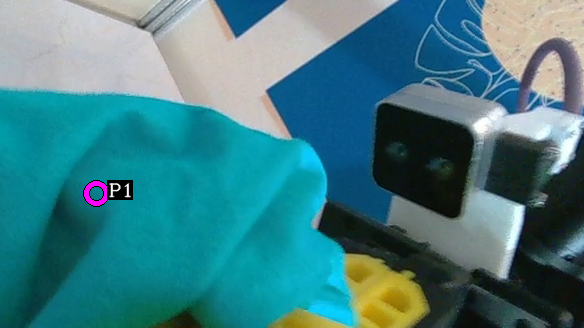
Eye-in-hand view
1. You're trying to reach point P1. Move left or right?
Left
